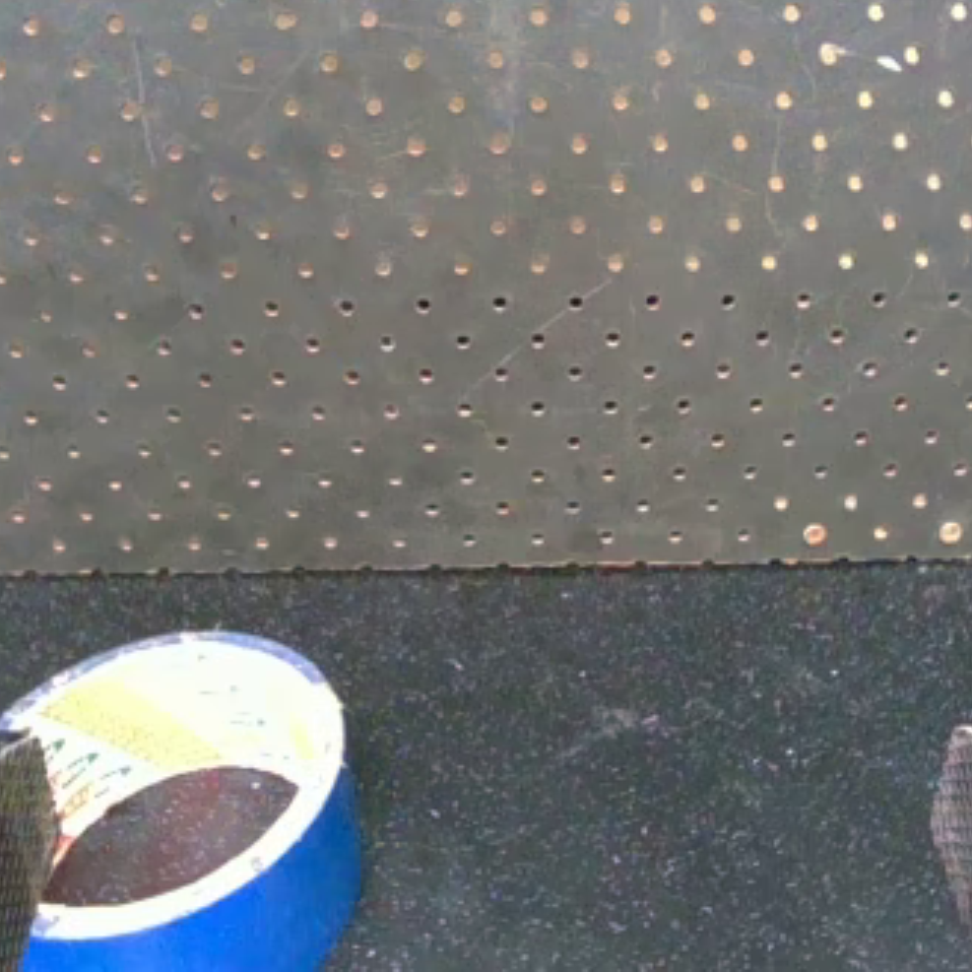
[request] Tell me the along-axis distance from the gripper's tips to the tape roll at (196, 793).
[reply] 4.9 inches
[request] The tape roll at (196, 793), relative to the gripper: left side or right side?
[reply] left
